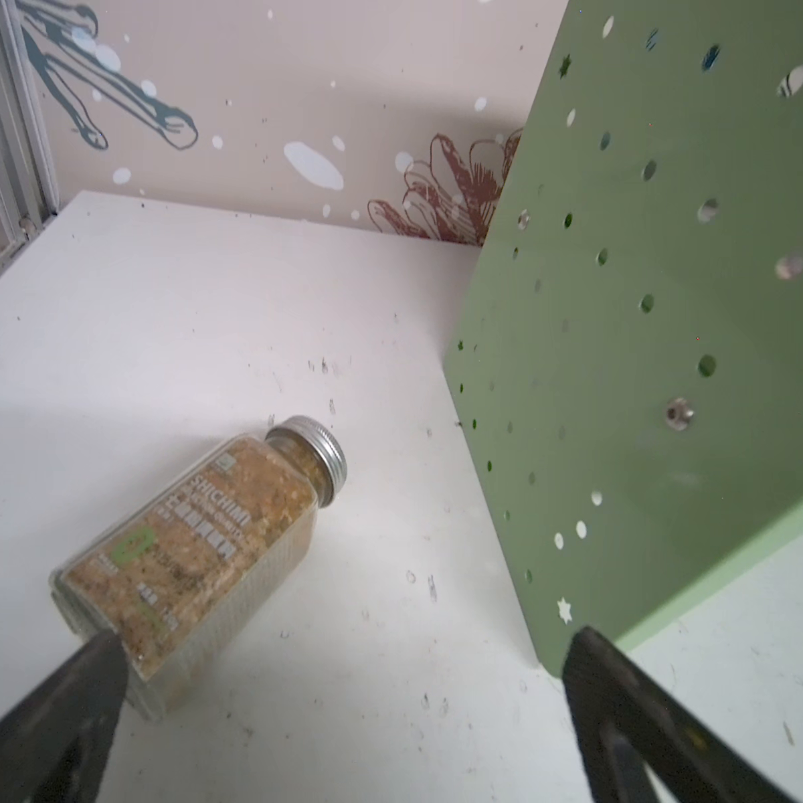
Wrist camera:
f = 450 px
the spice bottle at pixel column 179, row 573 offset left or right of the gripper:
5.3 cm left
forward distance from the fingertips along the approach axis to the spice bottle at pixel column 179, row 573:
4.7 cm
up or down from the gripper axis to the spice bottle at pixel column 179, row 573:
down
